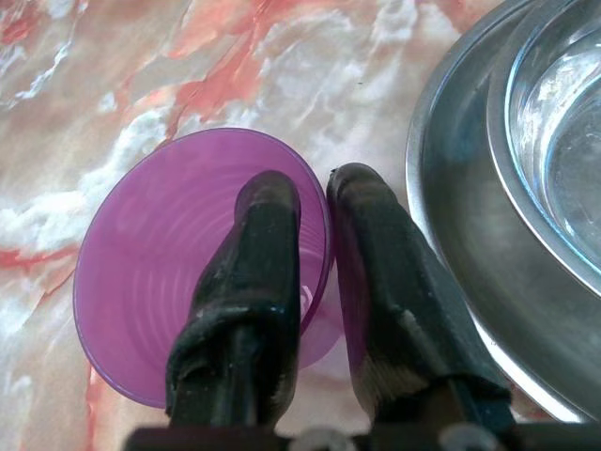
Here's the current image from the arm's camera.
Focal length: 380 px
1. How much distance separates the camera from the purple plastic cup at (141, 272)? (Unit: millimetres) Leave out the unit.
137
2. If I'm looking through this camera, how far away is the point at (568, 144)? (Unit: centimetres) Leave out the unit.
14.4
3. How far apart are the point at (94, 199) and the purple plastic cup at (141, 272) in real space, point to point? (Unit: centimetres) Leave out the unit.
13.3
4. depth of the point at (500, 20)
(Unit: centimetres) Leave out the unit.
16.8
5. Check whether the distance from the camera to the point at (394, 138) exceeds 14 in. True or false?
False
